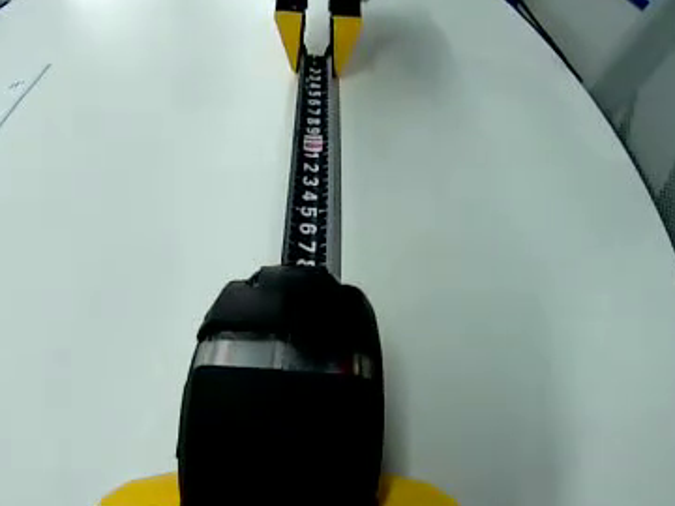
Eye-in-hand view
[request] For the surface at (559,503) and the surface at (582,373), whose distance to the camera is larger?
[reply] the surface at (582,373)
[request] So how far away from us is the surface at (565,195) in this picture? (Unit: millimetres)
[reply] ~227 millimetres
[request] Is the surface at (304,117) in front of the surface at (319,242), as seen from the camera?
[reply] no
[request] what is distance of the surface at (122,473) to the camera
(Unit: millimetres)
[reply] ~126 millimetres
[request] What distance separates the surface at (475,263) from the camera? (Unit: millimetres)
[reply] ~192 millimetres
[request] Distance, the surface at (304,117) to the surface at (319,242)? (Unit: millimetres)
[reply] ~100 millimetres
